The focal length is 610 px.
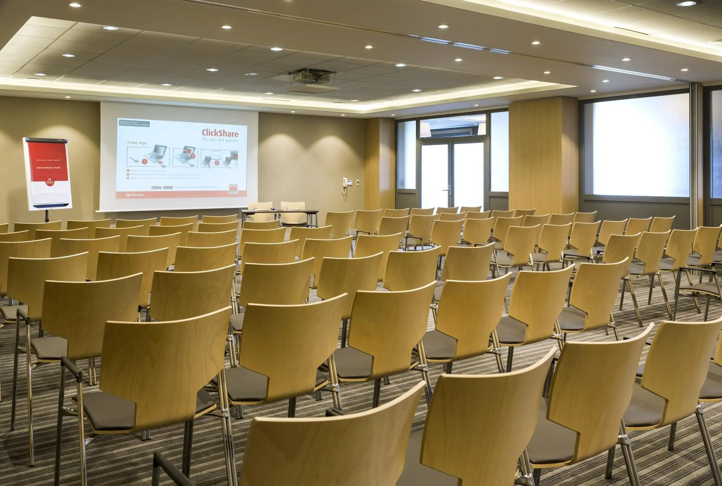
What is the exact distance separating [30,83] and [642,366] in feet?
37.9

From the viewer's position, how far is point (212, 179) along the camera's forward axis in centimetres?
1423

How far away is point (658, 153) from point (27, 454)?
11463mm

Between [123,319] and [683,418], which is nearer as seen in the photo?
[683,418]

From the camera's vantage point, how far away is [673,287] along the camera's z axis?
795 cm

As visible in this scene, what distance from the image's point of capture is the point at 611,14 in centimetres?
741

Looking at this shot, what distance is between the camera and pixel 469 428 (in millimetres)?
1736

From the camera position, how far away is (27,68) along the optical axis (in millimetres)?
10102

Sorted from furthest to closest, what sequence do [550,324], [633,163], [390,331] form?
1. [633,163]
2. [550,324]
3. [390,331]

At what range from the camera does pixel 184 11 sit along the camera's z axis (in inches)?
240

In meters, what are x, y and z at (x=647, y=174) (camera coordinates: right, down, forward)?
(5.51, -1.32, 11.79)

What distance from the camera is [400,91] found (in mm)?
13055

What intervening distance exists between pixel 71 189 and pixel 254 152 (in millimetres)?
4145

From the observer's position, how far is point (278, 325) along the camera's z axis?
2.60 metres

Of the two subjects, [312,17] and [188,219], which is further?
[188,219]

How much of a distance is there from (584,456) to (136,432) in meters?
1.89

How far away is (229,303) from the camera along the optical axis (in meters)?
3.70

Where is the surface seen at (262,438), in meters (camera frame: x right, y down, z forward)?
(-0.22, 0.44, 1.39)

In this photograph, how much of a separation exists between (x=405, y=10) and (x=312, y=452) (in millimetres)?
5533

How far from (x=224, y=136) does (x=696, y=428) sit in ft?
40.9

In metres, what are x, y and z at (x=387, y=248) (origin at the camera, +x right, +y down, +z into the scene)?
(0.25, 0.05, 5.86)

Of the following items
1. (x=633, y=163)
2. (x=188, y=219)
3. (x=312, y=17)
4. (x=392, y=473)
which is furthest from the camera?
(x=633, y=163)
